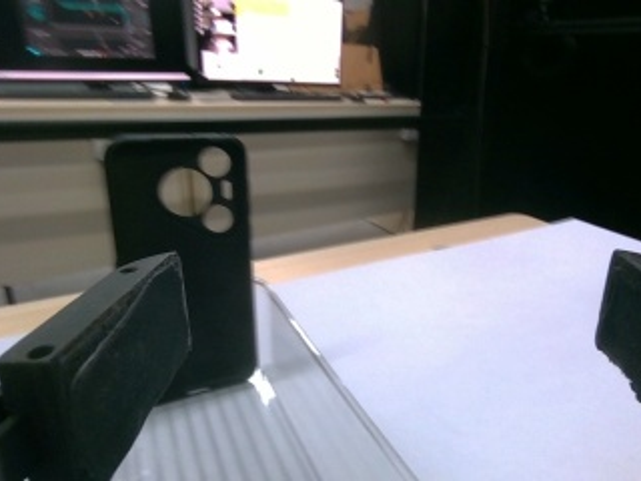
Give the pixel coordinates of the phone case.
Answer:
[187, 249]

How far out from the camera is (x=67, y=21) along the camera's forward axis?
4.808 ft

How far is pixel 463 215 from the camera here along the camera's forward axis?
65.19 inches

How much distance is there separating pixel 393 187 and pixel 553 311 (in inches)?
62.92

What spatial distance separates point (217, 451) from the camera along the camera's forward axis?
0.255 m

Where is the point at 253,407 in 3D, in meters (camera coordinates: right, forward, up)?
(-0.043, 0.286, -0.109)

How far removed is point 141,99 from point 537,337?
150.4 cm

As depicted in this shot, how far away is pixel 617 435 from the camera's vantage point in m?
0.264

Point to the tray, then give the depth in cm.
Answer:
(305,399), 25.0 cm

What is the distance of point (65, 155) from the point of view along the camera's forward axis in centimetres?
127.6

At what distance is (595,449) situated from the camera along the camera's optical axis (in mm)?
255

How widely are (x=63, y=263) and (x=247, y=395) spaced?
129.8 cm

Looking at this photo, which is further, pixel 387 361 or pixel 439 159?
pixel 439 159

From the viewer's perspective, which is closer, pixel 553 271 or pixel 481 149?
pixel 553 271

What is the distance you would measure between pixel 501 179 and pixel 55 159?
4.810ft

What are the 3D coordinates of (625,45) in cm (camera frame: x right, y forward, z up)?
(85.9, 115.6, 55.0)

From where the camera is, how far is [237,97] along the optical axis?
1.682 meters

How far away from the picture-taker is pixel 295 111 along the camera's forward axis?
127.0 centimetres

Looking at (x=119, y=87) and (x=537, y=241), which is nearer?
(x=537, y=241)
